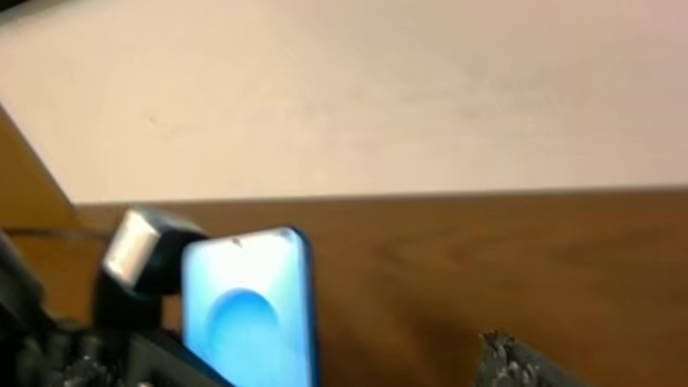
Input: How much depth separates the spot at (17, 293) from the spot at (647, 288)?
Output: My estimate is 245 mm.
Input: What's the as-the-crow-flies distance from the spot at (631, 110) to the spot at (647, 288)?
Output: Just about 175 mm.
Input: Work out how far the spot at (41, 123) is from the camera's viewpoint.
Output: It's 869 mm away.
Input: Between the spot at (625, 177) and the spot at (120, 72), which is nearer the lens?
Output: I'd say the spot at (625, 177).
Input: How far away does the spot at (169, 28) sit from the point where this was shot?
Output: 665 mm from the camera.
